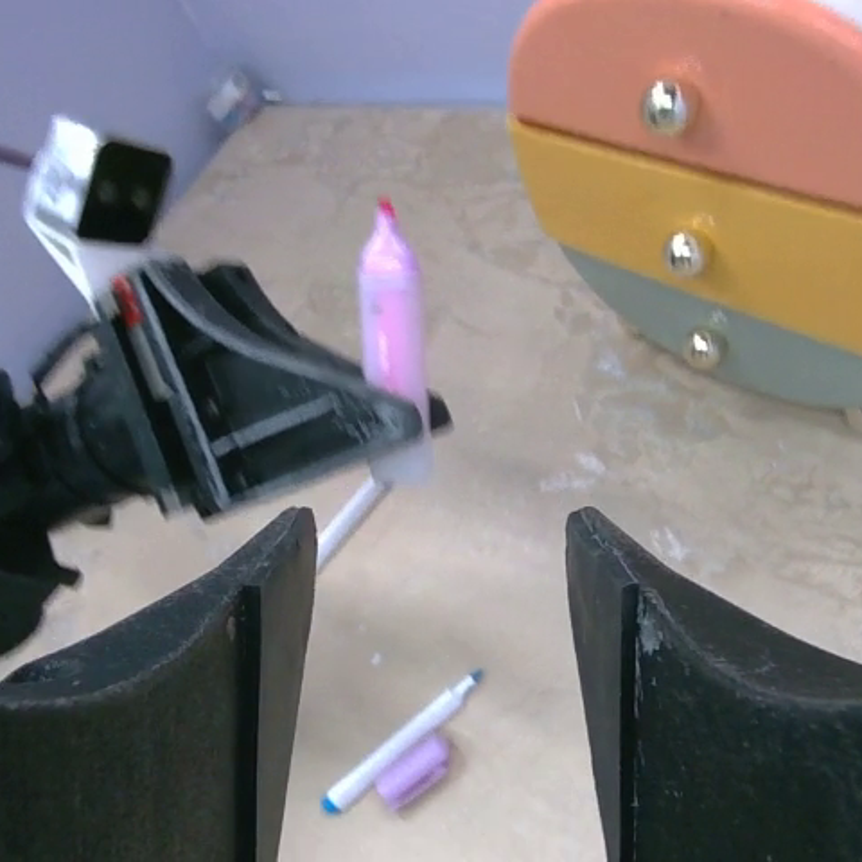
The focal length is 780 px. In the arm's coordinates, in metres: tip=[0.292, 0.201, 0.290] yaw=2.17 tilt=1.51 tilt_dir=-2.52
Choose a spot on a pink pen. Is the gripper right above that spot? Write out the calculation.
Pink pen: at (388, 268)
Going straight down, the gripper lands at: (667, 791)
Error right in the picture ~ -0.039 m
Error up in the picture ~ 0.134 m
Picture right, in the arm's axes = (cos(yaw), sin(yaw)) = (cos(2.17), sin(2.17)) = (-0.564, 0.826)
Picture up, in the arm's axes = (-sin(yaw), cos(yaw)) = (-0.826, -0.564)
Move = error right * picture right + error up * picture up = -0.039 * (-0.564, 0.826) + 0.134 * (-0.826, -0.564) = (-0.089, -0.108) m
Target = tip + move = (0.292, 0.201) + (-0.089, -0.108) = (0.203, 0.093) m
Length of the move = sqrt((-0.089)**2 + (-0.108)**2) = 0.140 m
Lined up (within 0.02 m)? 0.140 >= 0.02, so no
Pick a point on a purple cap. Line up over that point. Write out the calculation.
Purple cap: at (421, 767)
Going straight down, the gripper lands at: (667, 791)
Error right in the picture ~ -0.119 m
Error up in the picture ~ 0.017 m
Picture right, in the arm's axes = (cos(yaw), sin(yaw)) = (cos(2.17), sin(2.17)) = (-0.564, 0.826)
Picture up, in the arm's axes = (-sin(yaw), cos(yaw)) = (-0.826, -0.564)
Move = error right * picture right + error up * picture up = -0.119 * (-0.564, 0.826) + 0.017 * (-0.826, -0.564) = (0.053, -0.108) m
Target = tip + move = (0.292, 0.201) + (0.053, -0.108) = (0.345, 0.093) m
Length of the move = sqrt(0.053**2 + (-0.108)**2) = 0.120 m
Lined up already (within 0.02 m)? 0.120 >= 0.02, so no
